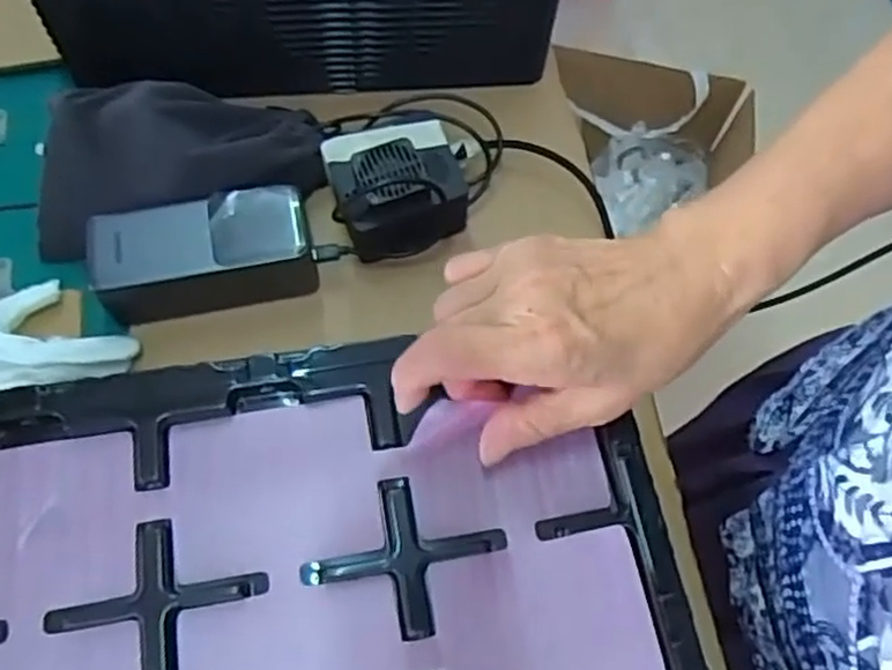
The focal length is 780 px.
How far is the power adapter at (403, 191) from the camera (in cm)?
50.1
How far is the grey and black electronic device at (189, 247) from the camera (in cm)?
48.5
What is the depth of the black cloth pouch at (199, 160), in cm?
49.9
